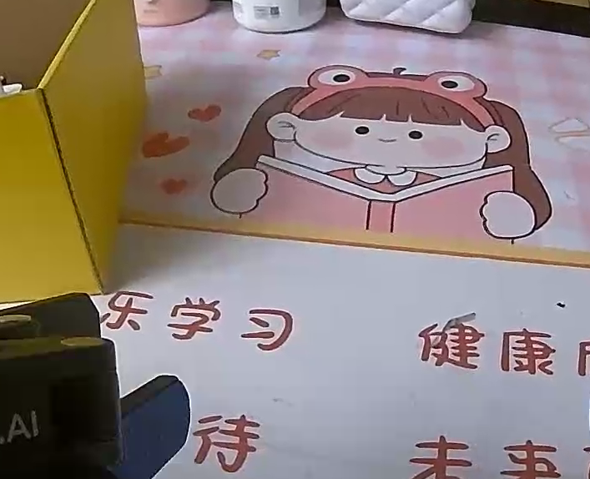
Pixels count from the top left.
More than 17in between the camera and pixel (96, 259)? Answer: Nope.
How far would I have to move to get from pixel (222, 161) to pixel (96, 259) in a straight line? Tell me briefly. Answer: Somewhere around 5.0in.
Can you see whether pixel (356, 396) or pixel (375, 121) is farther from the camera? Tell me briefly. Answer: Probably pixel (375, 121).
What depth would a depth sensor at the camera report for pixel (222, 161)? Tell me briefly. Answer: Depth: 16.0in.
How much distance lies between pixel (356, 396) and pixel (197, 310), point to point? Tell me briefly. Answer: Best guess: 3.6in.
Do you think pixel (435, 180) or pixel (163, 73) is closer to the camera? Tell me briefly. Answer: Should be pixel (435, 180).
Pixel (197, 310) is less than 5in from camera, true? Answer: Nope.
